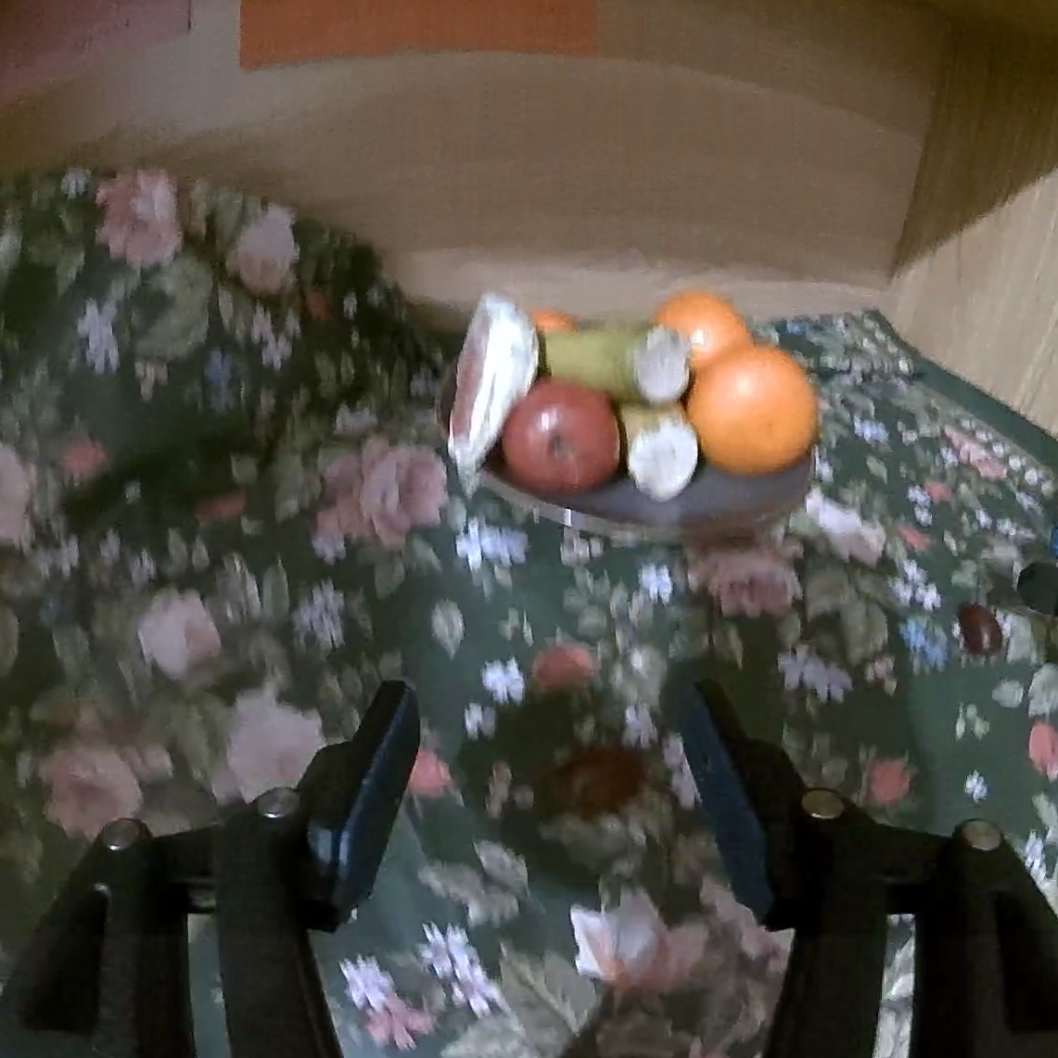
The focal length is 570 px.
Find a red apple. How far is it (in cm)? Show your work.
Pixel: (559, 440)
Edges: (502, 435), (619, 435)
Size in the image = 619 − 502 = 117 px
Real size ≈ 4.9 cm
Depth = focal length × real size ÷ size in the image = 570 × 4.9 ÷ 117 = 23.9 cm
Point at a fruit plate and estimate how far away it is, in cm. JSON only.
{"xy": [719, 503], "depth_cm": 24.8}
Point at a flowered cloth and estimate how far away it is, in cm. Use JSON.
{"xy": [554, 972], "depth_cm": 12.0}
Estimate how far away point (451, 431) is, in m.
0.240
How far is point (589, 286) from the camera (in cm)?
38.9
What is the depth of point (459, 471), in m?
0.265
